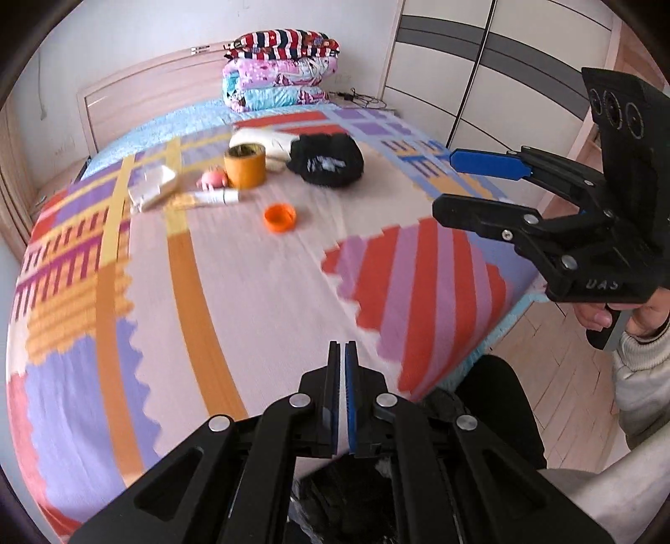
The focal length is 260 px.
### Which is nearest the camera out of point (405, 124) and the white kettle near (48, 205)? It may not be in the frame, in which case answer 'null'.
null

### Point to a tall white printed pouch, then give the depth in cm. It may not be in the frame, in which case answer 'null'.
null

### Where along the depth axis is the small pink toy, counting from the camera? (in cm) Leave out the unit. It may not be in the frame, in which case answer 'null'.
23.9

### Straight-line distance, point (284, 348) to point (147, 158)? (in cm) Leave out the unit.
38.9

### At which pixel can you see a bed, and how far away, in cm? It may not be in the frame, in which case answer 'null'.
(260, 293), 19.2 centimetres

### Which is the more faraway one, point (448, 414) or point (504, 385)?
point (504, 385)

